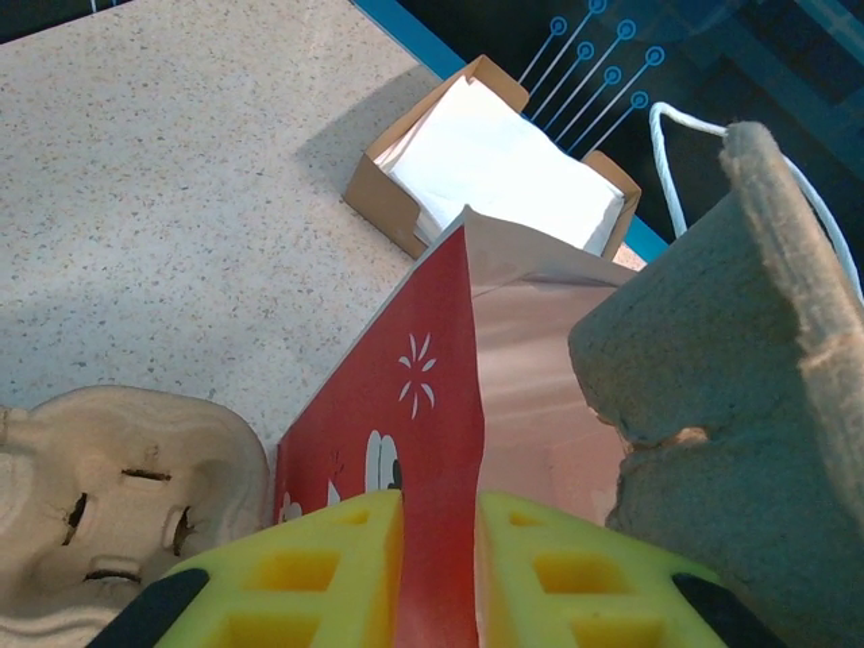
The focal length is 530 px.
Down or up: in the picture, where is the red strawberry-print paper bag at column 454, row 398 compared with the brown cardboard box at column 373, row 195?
down

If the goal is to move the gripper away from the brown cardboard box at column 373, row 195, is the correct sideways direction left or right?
right

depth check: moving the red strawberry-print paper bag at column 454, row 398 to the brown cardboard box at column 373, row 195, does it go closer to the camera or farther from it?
farther

